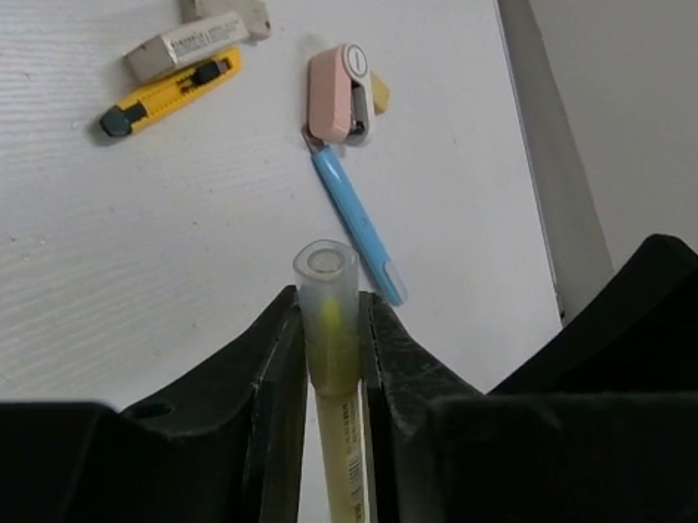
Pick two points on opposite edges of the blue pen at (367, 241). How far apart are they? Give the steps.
Actual span ~ 13.0 cm
Edges: (311, 134), (400, 303)
Apparent span = sqrt((400 - 311)**2 + (303 - 134)**2) = 191 px
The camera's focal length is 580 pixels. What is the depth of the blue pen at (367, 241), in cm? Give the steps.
Distance from the camera = focal length * actual span / apparent span = 580 * 13.0 / 191 = 39.5 cm
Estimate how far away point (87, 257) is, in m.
0.24
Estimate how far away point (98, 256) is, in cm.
24.8
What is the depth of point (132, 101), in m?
0.26
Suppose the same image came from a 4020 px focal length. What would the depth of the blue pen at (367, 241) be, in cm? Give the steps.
Distance from the camera = focal length * actual span / apparent span = 4020 * 13.0 / 191 = 273.6 cm
